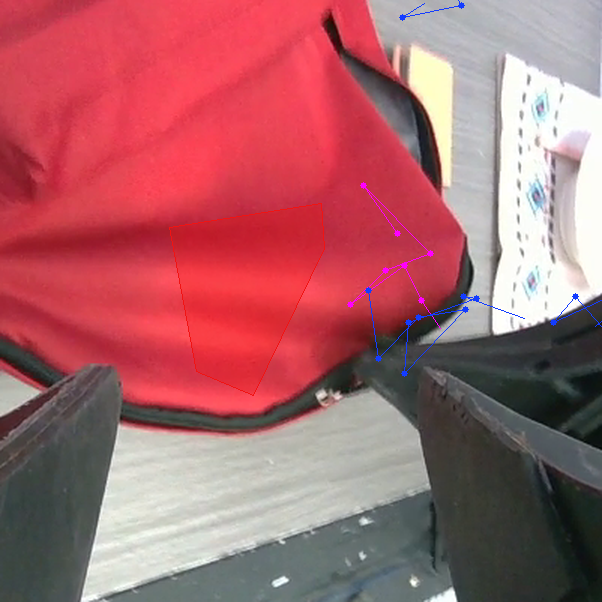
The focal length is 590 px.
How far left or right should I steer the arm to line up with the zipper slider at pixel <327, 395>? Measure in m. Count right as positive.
+0.027
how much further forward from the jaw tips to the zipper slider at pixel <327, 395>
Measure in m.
0.070
